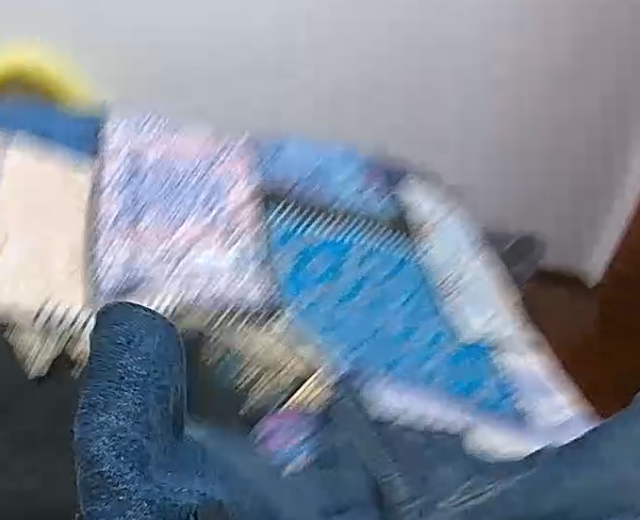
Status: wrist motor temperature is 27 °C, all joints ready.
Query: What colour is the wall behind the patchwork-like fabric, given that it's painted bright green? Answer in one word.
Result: White
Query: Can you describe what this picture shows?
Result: It is a blurry view of a patchwork-like fabric with blue, white and pale patterned sections, with dark blue textured material in front and a plain pale wall behind.
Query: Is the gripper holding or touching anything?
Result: The picture is too blurred to tell whether the gripper is holding or touching anything.
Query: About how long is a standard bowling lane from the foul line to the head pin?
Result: It is about 18.3 metres, or 60 feet, long.
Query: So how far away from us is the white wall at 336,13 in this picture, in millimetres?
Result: about 1371 mm
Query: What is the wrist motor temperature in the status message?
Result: 27 °C
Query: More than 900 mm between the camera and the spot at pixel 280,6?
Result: yes
